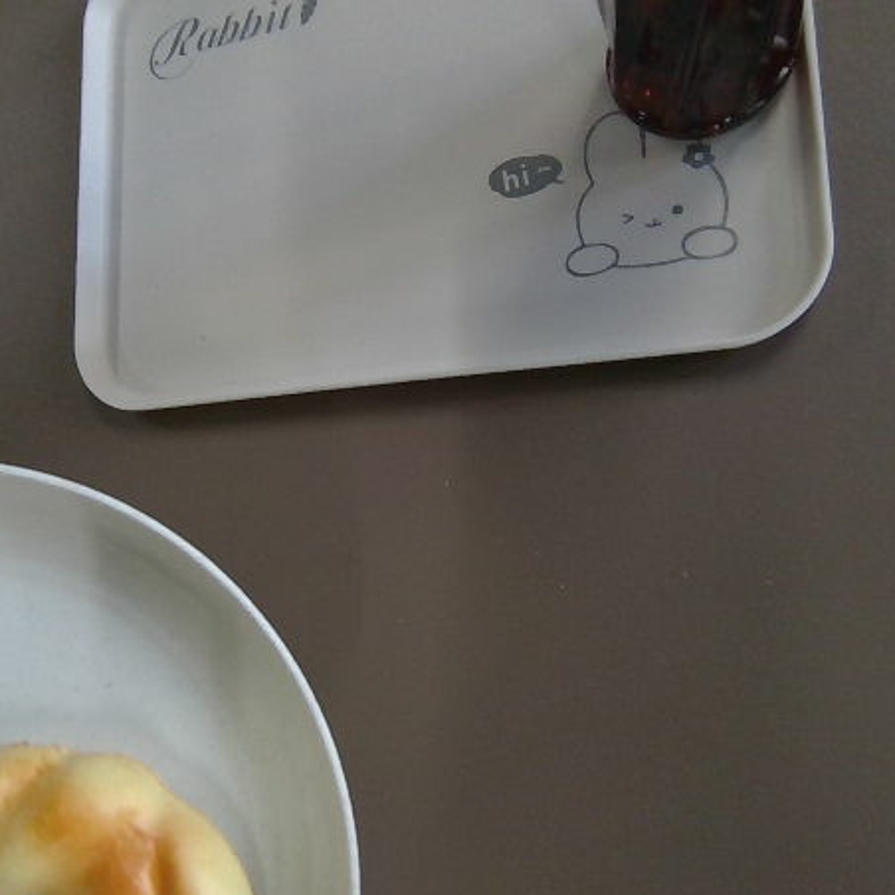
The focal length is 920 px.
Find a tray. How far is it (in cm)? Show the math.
Position in the image: (339, 193)
Edges: (80, 204), (828, 204)
Size in pixels = 828 - 80 = 748 px
Physical size: about 30.7 cm
Distance = focal length * physical size / size in pixels = 920 * 30.7 / 748 = 37.8 cm
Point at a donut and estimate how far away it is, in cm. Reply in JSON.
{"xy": [14, 822], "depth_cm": 19.5}
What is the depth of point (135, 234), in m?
0.415
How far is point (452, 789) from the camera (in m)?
0.338
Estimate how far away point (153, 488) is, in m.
0.399
